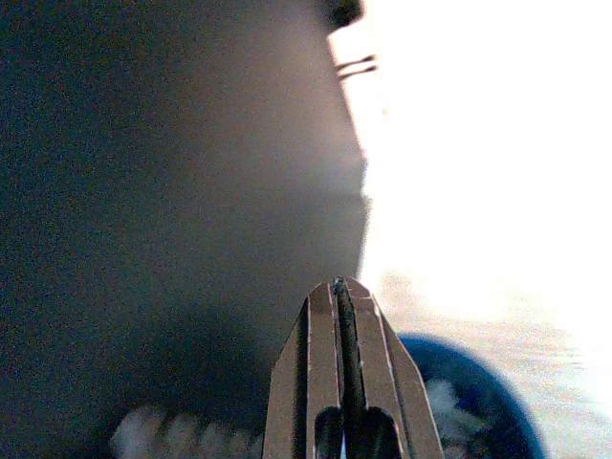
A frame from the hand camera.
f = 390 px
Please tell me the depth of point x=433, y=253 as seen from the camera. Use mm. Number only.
799
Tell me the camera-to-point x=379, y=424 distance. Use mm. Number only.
69
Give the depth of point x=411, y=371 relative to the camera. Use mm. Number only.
76
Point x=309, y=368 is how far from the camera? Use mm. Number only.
75
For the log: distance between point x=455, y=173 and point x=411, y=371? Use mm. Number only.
878
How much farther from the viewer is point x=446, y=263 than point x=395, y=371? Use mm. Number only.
706
